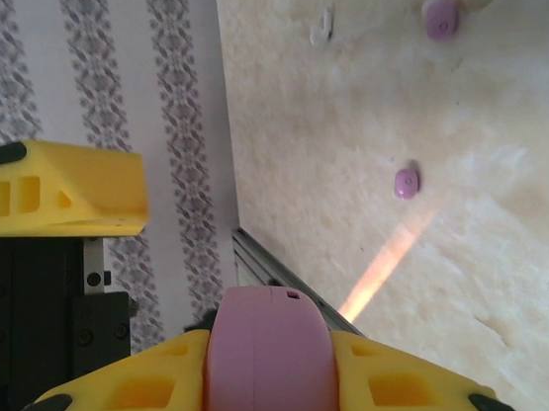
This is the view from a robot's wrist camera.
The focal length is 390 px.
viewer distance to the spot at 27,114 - 0.620 m
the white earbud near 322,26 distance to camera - 0.342 m
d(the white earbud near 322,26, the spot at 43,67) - 0.501 m
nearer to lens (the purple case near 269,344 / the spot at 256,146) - the purple case near 269,344
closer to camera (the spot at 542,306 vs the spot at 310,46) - the spot at 542,306
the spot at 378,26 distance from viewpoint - 0.280 m
